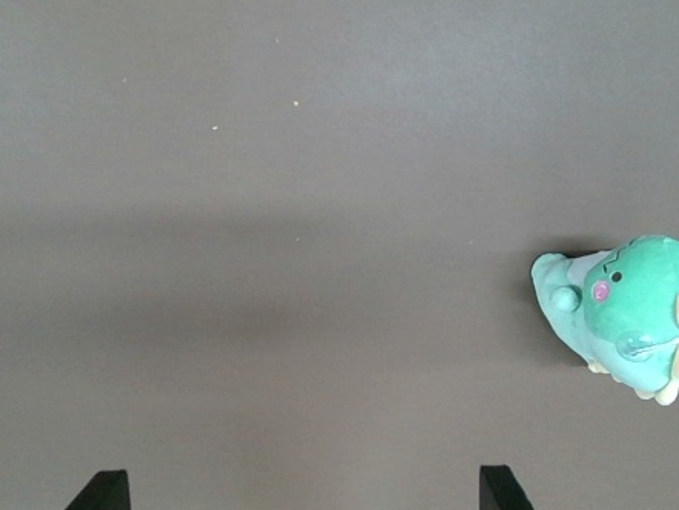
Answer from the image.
**does the spot at pixel <91, 495> sit further than 0.07 m away from the lens
A: No
B: Yes**
B

**Tell me the distance between the camera and the spot at pixel <36, 457>.
A: 0.669 m
B: 1.378 m
C: 2.842 m
D: 0.324 m**
A

**i need the depth for the spot at pixel <596, 323>
A: 0.472 m
B: 0.785 m**
A

